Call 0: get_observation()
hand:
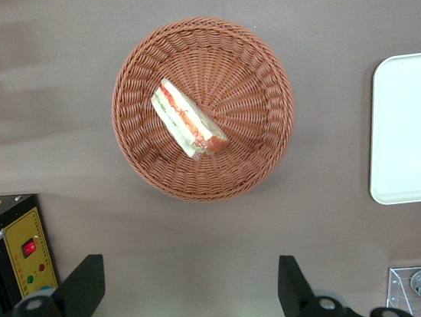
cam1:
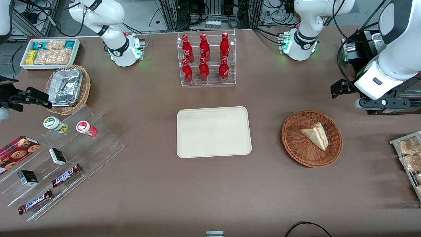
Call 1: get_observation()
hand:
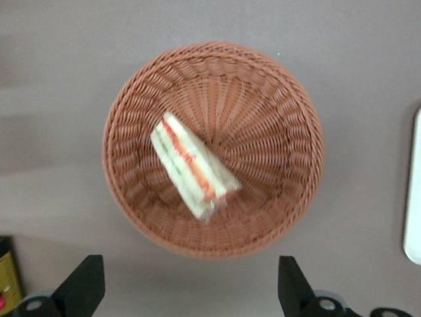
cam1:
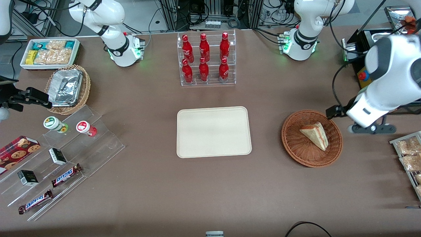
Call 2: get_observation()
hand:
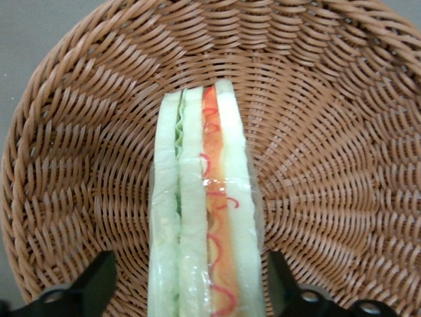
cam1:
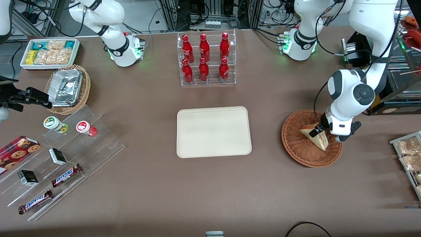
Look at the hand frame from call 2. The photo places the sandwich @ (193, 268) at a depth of 124 millimeters.
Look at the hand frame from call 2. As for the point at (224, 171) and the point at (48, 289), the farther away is the point at (48, 289).
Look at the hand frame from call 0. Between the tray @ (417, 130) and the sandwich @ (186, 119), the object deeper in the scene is the tray.
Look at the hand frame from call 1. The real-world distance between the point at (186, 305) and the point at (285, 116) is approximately 360 millimeters.
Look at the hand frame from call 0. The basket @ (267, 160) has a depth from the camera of 496 millimeters.
